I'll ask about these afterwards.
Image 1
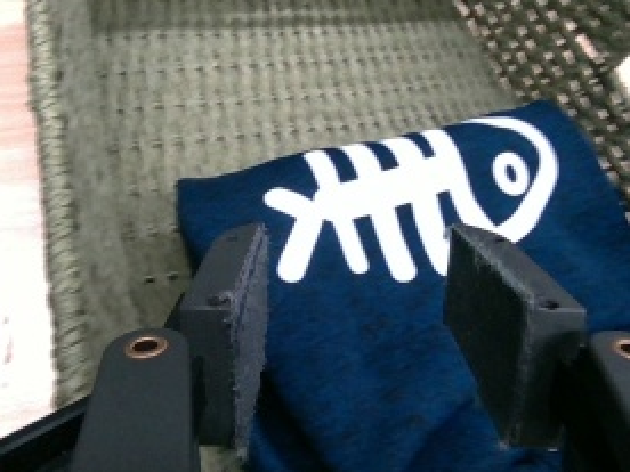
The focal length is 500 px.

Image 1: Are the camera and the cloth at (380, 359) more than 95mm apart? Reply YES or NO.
YES
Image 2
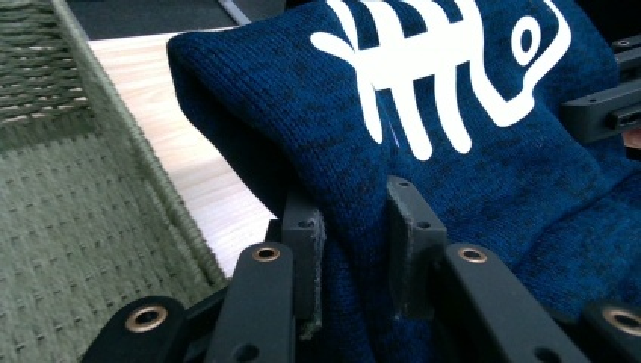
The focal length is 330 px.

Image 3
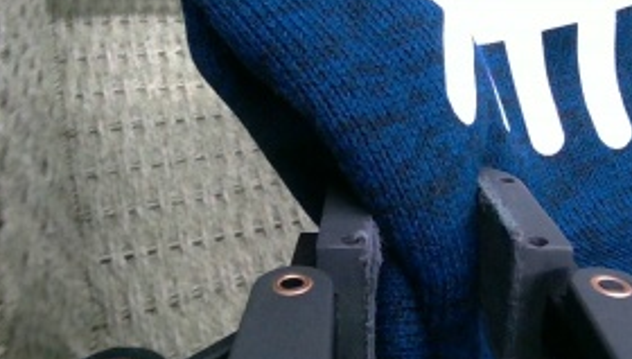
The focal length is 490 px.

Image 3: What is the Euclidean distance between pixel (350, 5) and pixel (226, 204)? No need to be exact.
Around 203mm, point to point.
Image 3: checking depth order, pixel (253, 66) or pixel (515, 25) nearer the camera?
Pixel (253, 66), it seems.
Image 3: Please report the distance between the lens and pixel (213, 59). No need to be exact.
Roughly 93mm from the viewpoint.
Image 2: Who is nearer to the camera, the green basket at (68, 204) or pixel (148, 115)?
the green basket at (68, 204)
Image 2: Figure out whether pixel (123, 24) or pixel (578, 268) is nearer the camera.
Pretty sure it's pixel (578, 268).
